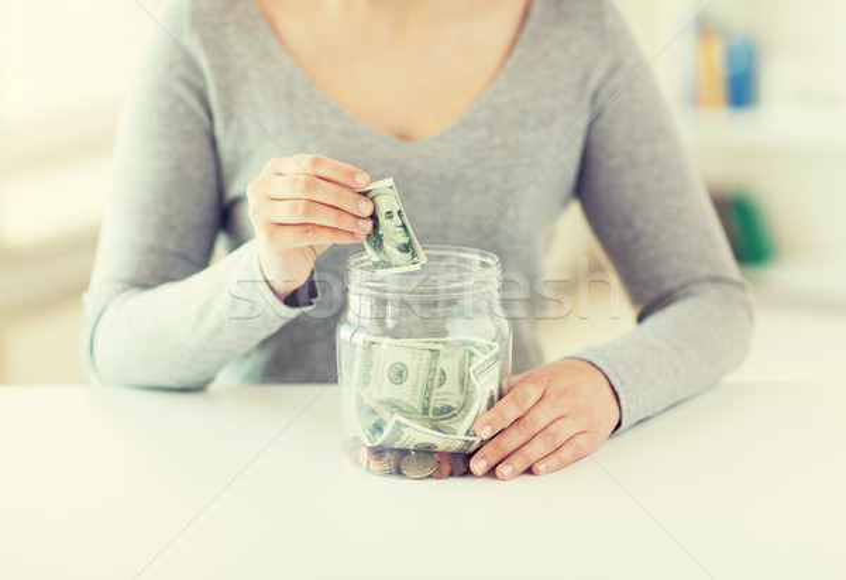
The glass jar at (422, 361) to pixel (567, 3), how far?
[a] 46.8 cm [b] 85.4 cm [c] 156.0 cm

a

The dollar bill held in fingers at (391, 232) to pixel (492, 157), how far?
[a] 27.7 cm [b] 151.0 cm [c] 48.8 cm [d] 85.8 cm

a

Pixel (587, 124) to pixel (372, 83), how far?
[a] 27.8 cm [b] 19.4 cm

b

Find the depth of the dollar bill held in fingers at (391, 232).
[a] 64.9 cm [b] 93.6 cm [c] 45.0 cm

b

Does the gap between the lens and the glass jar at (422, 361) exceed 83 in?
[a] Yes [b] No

b

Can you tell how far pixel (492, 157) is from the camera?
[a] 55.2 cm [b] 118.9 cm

b

